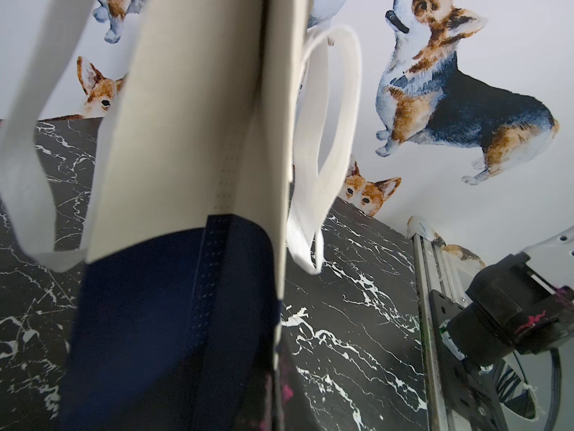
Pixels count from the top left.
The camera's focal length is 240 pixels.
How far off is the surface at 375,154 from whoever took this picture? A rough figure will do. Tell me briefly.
Seen from the camera, the surface at 375,154 lies at a depth of 62 cm.
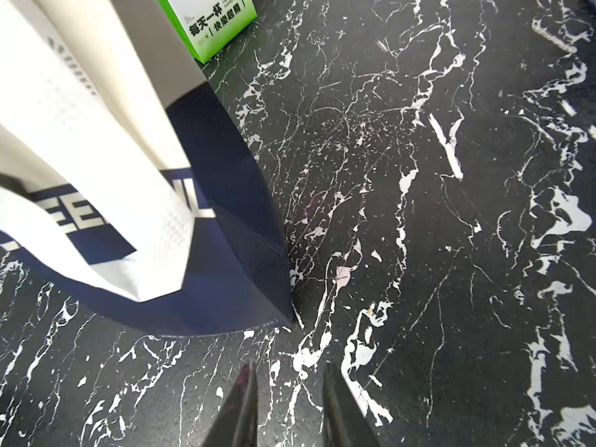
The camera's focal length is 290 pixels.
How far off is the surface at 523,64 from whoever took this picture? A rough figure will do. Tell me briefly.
Seen from the camera, the surface at 523,64 lies at a depth of 30 cm.
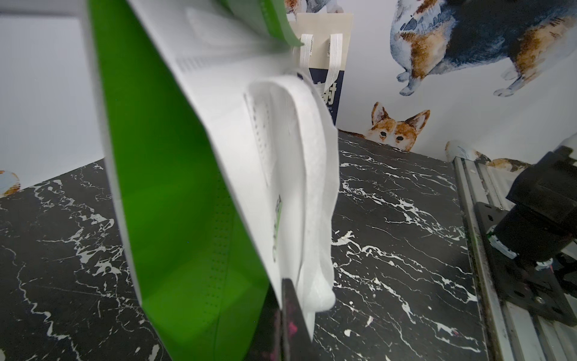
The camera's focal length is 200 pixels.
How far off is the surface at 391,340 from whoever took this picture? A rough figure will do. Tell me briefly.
Seen from the camera, the surface at 391,340 lies at a depth of 22 cm.
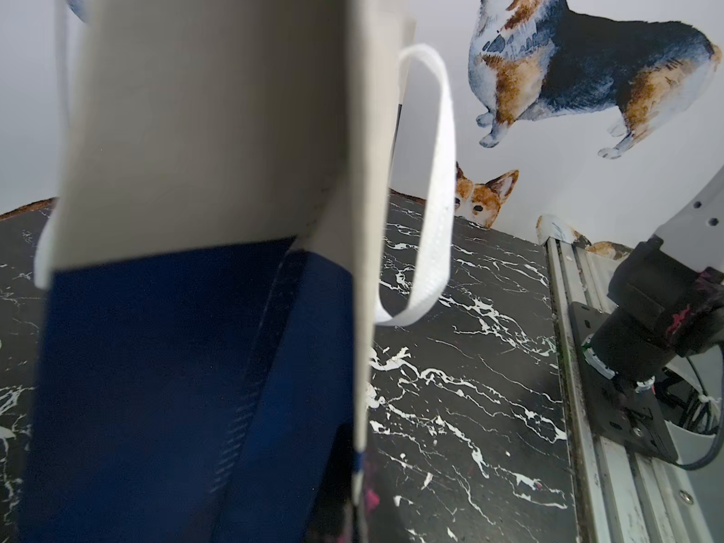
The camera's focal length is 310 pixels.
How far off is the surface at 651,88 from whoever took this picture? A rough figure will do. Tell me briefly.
Seen from the camera, the surface at 651,88 lies at a depth of 47 cm.
